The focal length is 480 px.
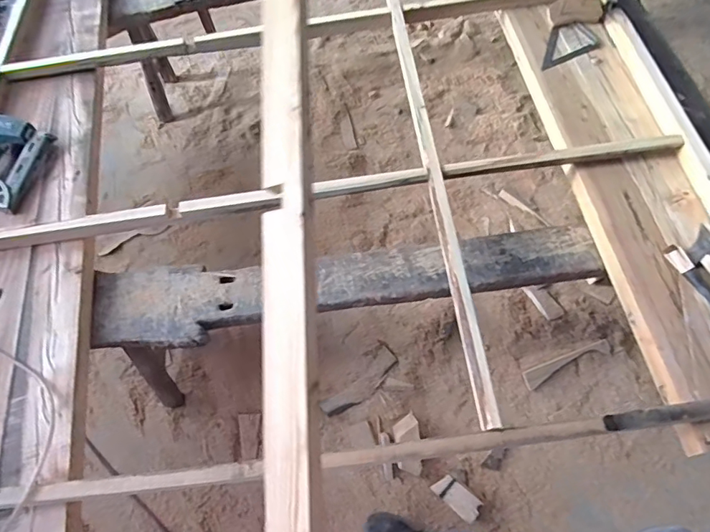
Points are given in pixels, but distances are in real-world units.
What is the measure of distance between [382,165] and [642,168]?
0.96m

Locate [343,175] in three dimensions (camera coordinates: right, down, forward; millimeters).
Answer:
(-45, -347, 1825)

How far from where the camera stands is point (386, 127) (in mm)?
2006

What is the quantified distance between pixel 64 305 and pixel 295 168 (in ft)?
2.93

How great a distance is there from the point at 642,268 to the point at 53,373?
4.316 ft

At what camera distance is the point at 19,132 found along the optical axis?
4.378 feet

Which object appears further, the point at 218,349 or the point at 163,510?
the point at 218,349

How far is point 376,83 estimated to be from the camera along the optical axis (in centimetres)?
213.9

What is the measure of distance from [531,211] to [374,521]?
1138 millimetres

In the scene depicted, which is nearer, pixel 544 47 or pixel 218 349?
pixel 544 47

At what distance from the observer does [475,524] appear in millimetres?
1278

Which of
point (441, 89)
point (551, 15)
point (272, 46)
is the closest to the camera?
point (272, 46)

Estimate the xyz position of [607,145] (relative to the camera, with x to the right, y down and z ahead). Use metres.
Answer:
(0.641, -0.306, 1.214)

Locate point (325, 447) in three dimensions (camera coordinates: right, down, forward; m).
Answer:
(-0.089, 0.541, 1.421)

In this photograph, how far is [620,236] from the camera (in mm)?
1103

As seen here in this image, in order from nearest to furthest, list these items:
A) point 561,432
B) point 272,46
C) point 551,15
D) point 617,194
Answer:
point 272,46 < point 561,432 < point 617,194 < point 551,15

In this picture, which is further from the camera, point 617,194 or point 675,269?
point 617,194

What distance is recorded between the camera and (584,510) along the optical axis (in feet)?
4.32

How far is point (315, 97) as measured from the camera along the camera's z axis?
2.08 m

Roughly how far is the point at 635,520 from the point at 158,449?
1373mm

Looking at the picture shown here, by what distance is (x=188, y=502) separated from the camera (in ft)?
4.53

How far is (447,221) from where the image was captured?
3.590 ft

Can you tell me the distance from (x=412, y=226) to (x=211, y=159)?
89.9 centimetres
